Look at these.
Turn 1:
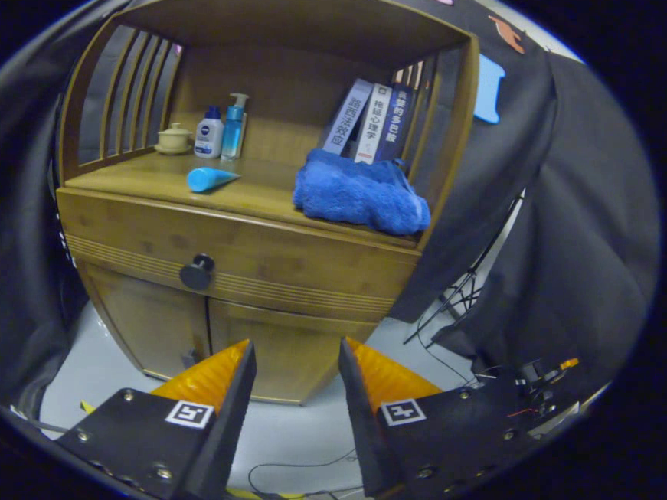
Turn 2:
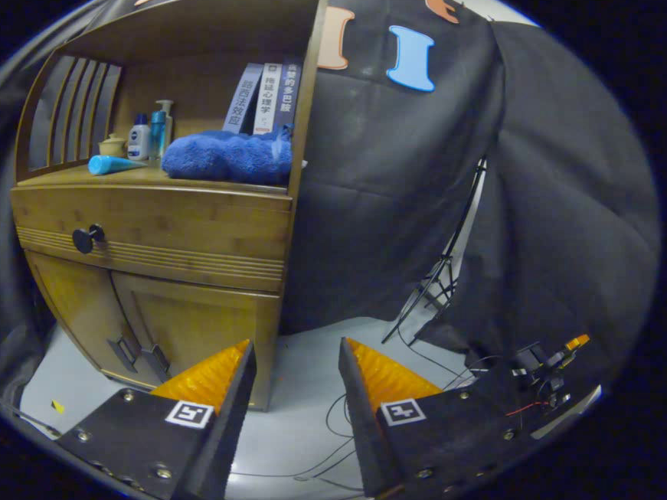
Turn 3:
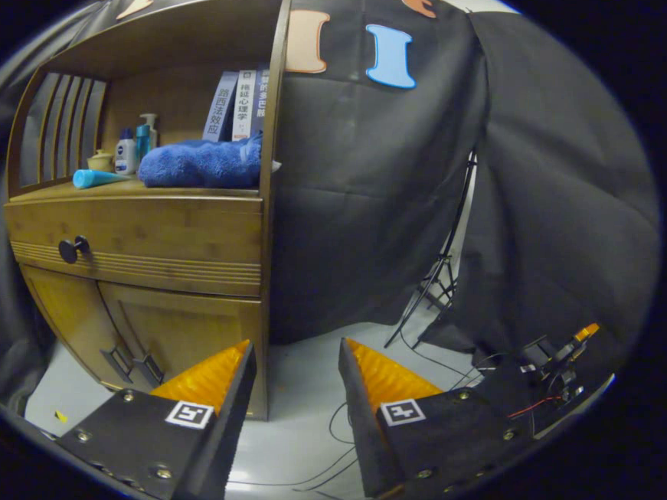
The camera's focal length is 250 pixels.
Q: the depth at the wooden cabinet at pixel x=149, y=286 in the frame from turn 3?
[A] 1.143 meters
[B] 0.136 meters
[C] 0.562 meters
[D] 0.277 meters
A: [D]
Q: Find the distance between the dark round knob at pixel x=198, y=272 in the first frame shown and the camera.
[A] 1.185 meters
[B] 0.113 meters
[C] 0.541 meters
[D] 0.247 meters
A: [D]
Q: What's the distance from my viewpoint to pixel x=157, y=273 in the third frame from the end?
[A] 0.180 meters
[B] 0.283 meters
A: [B]
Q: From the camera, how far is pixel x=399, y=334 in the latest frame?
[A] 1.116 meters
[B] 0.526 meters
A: [A]
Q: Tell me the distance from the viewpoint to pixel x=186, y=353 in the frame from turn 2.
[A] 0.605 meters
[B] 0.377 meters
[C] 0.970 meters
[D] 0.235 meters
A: [B]
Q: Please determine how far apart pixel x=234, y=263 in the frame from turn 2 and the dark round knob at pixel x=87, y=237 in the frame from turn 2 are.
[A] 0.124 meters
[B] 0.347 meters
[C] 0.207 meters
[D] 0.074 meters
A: [C]
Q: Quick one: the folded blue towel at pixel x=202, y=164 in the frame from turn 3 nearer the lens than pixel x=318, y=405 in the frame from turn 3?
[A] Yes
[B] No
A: [A]
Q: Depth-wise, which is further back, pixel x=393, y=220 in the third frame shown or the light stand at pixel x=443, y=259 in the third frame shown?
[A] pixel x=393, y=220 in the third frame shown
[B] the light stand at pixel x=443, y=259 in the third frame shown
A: [B]
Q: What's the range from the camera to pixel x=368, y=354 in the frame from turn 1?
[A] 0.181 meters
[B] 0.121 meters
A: [B]
